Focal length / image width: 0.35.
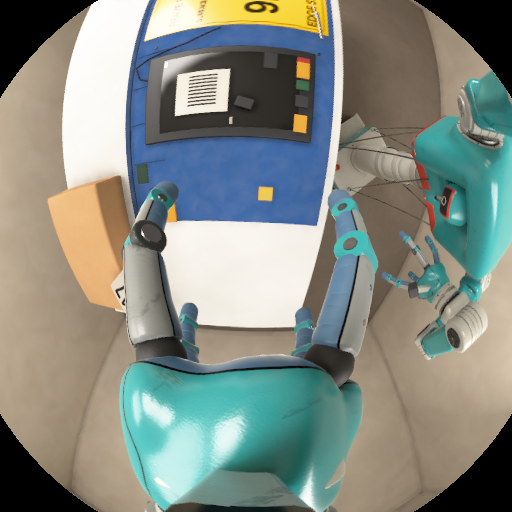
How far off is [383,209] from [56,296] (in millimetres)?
2975

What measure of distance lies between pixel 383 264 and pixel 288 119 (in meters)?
1.787

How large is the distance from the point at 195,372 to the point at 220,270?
611 millimetres

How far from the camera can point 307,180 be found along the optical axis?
463 mm

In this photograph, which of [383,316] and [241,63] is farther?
[383,316]

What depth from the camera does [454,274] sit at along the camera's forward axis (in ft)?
2.855

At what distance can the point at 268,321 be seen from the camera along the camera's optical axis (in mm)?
797

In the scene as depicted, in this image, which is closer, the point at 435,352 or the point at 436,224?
the point at 435,352

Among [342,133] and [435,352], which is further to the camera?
[342,133]

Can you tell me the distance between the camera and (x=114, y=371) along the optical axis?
1.303 m

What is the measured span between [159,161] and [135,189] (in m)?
0.125

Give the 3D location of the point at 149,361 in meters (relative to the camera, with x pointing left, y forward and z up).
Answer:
(0.025, 0.032, -0.025)

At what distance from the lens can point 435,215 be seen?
387 mm

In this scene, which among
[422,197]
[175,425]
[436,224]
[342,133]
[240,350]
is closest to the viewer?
[175,425]

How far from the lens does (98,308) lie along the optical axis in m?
1.454

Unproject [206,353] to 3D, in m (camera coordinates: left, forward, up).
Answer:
(0.548, 1.758, -1.080)

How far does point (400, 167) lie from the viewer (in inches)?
19.58

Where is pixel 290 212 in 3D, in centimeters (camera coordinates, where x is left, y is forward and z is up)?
(-10.1, 51.6, 12.8)

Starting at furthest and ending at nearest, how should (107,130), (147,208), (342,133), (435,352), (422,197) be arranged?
(422,197)
(342,133)
(107,130)
(435,352)
(147,208)

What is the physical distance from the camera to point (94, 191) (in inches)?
12.92

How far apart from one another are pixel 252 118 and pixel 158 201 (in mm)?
430

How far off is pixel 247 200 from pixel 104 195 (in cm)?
42.5

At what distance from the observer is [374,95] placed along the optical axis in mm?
745
